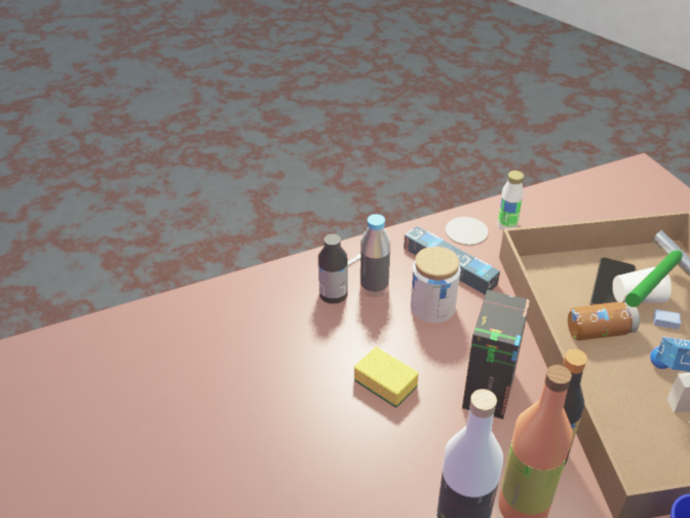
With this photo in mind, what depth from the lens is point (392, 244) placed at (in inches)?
63.21

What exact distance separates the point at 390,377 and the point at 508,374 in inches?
7.96

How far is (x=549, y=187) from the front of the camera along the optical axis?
1.752m

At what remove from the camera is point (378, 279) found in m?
1.457

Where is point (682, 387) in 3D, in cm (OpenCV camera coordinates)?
(54.7, 20.9, 123.4)

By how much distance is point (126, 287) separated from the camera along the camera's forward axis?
2708mm

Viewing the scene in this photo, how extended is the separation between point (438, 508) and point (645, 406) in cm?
43.9

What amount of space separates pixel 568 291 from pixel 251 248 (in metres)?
1.575

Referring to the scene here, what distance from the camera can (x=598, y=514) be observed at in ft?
3.732

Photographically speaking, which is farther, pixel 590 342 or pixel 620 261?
pixel 620 261

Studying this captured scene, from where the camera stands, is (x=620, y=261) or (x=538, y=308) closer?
(x=538, y=308)

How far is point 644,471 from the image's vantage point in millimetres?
1188

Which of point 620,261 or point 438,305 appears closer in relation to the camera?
point 438,305

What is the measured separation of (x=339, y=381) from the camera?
1334 millimetres

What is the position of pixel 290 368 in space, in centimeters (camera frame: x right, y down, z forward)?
(-9.5, 19.0, 135.7)

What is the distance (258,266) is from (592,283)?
2.172ft

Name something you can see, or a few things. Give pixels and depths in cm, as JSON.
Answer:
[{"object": "box", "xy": [496, 348], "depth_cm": 117.0}, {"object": "bottle", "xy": [375, 258], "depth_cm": 142.2}]

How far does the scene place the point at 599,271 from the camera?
1.521m
